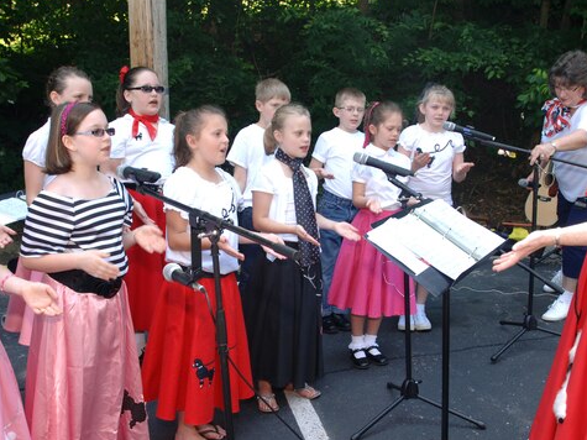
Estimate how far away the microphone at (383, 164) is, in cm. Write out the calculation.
Edge pixels: (353, 155), (412, 176)
Real size parallel to the image plane ≈ 29.9 cm
Apparent size = √((412 - 353)² + (176 - 155)²) = 63 px
Focal length ≈ 750 px
Depth = focal length × real size / apparent size = 750 × 29.9 / 63 = 356.0 cm
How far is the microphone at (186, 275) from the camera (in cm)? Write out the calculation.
Edge pixels: (162, 273), (204, 287)
Real size parallel to the image plane ≈ 15.2 cm
Apparent size = √((204 - 162)² + (287 - 273)²) = 44 px
Depth = focal length × real size / apparent size = 750 × 15.2 / 44 = 259.1 cm
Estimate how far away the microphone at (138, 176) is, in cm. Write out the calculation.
Edge pixels: (120, 173), (161, 178)
Real size parallel to the image plane ≈ 14.5 cm
Apparent size = √((161 - 120)² + (178 - 173)²) = 41 px
Depth = focal length × real size / apparent size = 750 × 14.5 / 41 = 265.2 cm
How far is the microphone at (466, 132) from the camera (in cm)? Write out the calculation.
Edge pixels: (444, 125), (495, 139)
Real size parallel to the image plane ≈ 32.6 cm
Apparent size = √((495 - 444)² + (139 - 125)²) = 53 px
Depth = focal length × real size / apparent size = 750 × 32.6 / 53 = 461.3 cm
